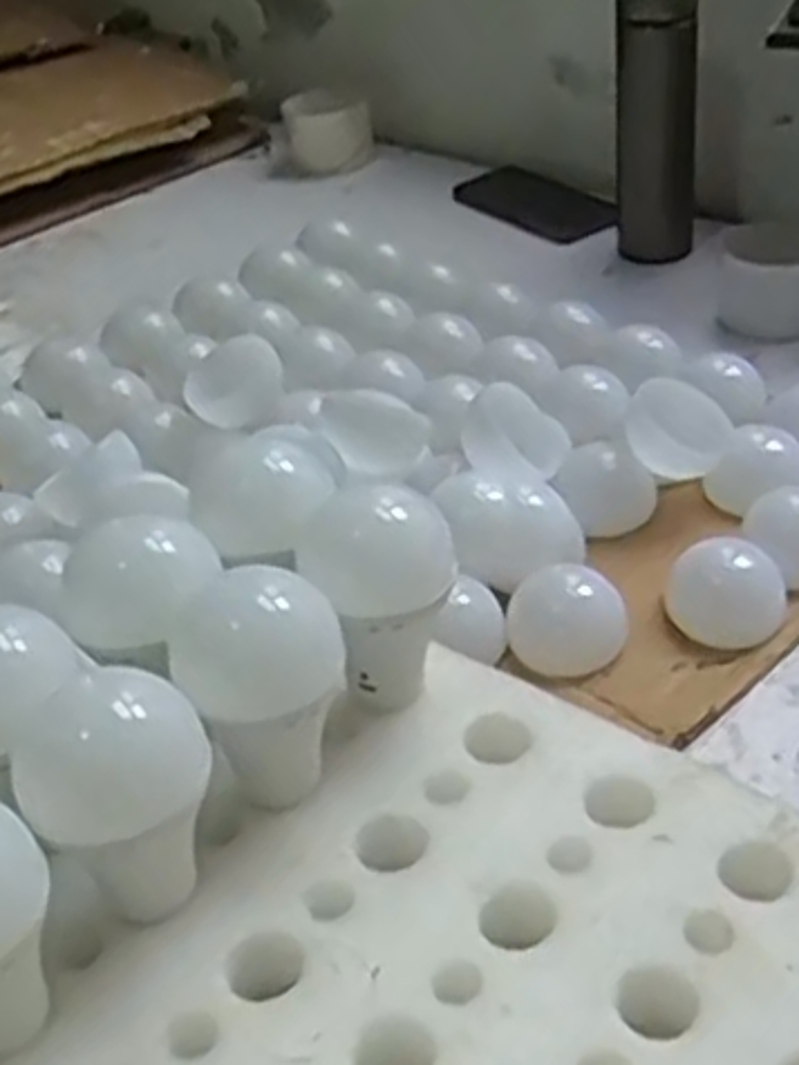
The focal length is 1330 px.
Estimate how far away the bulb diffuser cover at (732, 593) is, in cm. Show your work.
Opposite edges: (663, 596), (787, 597)
Physical size across the view: about 6.7 cm
Apparent size = sqrt((787 - 663)^2 + (597 - 596)^2) = 124 px
Distance from the camera = focal length * physical size / apparent size = 1330 * 6.7 / 124 = 71.9 cm
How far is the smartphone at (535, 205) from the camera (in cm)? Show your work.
Opposite edges: (470, 178), (602, 231)
Physical size across the view: about 13.1 cm
Apparent size = sqrt((602 - 470)^2 + (231 - 178)^2) = 142 px
Distance from the camera = focal length * physical size / apparent size = 1330 * 13.1 / 142 = 122.7 cm
